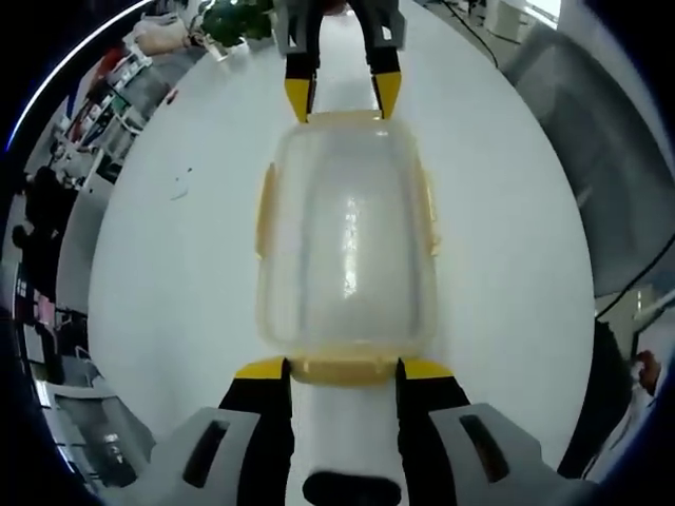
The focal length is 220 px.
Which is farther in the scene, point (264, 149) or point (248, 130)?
point (248, 130)

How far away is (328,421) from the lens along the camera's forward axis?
175 mm

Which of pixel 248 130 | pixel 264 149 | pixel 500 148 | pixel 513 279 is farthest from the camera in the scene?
pixel 248 130

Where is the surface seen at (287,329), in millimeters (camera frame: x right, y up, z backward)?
(-51, -69, -195)

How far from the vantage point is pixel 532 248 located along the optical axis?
0.173 metres

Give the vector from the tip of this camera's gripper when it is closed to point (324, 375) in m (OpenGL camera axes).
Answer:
(-0.008, -0.020, 0.008)

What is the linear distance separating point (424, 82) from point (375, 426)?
18.05 inches

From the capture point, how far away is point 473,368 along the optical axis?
161 millimetres

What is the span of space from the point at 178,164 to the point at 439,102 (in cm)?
48.6

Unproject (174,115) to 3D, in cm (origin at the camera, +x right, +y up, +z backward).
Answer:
(-53.9, 44.6, -45.6)

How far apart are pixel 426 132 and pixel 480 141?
2.82 inches

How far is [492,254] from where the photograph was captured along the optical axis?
0.183 meters

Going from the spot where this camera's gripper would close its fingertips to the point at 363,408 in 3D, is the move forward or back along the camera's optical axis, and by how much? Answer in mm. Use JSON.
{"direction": "forward", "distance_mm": 49}

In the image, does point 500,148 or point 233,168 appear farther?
point 233,168

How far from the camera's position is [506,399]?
141 millimetres

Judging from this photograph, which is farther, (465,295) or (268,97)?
(268,97)

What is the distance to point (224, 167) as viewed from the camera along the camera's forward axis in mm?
295

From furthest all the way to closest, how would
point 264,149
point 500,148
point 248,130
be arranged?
point 248,130
point 264,149
point 500,148

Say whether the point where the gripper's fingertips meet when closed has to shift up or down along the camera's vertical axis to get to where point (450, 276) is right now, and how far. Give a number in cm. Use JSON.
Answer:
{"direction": "up", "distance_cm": 3.0}

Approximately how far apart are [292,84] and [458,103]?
9.49 inches

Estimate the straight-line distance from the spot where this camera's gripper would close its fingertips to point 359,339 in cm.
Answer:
5.9

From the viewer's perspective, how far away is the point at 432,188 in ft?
0.693

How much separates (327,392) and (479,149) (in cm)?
31.8

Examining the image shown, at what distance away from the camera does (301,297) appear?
201 mm

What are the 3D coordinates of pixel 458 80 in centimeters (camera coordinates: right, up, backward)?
(19.4, 29.1, -25.1)

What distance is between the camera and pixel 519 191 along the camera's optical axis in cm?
19.0

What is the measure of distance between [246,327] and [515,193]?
13.21 inches
